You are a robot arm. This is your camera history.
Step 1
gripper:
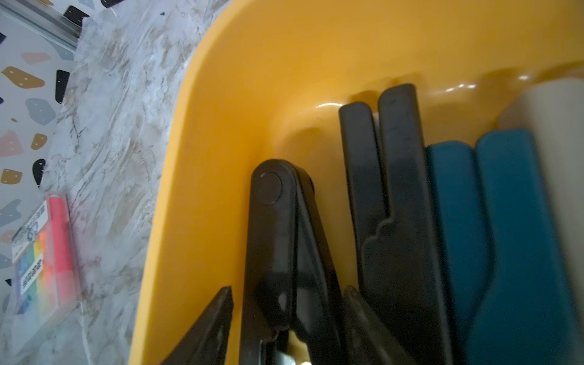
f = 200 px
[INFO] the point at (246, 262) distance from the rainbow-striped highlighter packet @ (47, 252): 27.4 centimeters
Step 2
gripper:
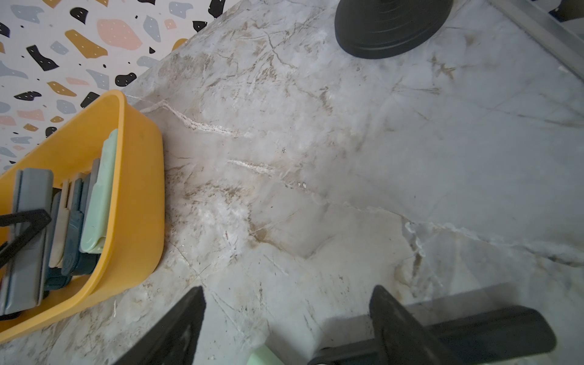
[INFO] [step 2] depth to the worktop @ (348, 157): 19.4 centimeters
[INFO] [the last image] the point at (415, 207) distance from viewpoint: 16.2 centimeters
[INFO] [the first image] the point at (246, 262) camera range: 10.0 centimeters
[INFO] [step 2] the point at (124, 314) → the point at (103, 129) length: 24.8 centimeters
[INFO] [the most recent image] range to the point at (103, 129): 31.0 centimeters
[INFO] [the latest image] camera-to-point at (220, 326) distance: 19.4 centimeters
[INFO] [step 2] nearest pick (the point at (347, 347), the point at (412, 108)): The point at (347, 347)
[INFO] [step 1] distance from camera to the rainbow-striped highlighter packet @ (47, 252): 22.3 centimeters
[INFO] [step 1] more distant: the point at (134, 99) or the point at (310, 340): The point at (134, 99)
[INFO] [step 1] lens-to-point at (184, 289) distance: 8.0 centimeters
